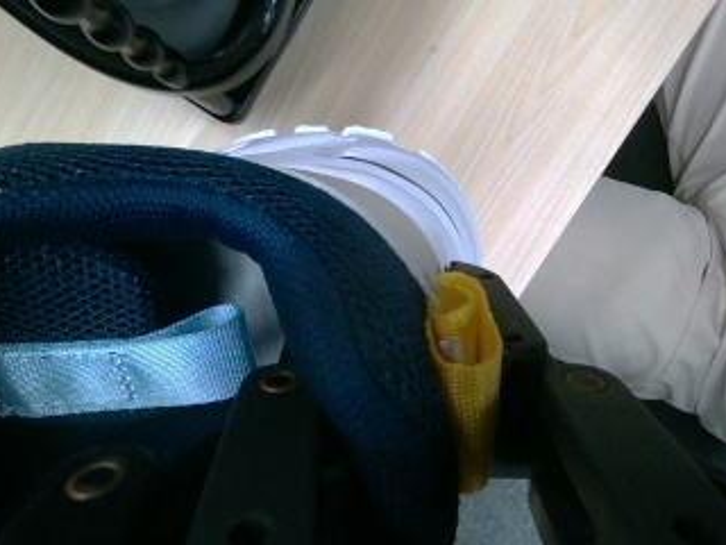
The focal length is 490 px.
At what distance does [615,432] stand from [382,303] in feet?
0.118

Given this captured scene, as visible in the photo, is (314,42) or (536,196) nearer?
(314,42)

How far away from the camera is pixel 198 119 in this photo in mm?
339

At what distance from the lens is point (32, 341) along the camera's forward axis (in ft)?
0.293

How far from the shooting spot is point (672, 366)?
0.475m

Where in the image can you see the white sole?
(377,185)

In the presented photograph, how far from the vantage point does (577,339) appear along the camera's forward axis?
0.492 meters

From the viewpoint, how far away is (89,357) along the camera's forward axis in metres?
0.091

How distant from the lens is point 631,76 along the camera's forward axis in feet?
1.138

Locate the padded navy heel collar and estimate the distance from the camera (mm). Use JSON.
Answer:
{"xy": [355, 298], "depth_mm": 75}

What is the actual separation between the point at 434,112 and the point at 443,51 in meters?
0.041

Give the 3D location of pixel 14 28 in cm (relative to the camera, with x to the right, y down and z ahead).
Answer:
(-23.1, -16.2, 32.2)

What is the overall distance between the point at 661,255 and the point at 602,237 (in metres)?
0.055

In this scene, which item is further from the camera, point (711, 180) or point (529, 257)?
point (711, 180)

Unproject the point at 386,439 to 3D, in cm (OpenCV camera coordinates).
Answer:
(0.3, 2.3, 6.7)

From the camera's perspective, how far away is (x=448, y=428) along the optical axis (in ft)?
0.240

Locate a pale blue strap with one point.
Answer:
(107,371)

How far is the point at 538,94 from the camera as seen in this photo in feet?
1.137

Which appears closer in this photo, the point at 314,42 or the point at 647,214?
the point at 314,42

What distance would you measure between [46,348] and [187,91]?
0.185 m
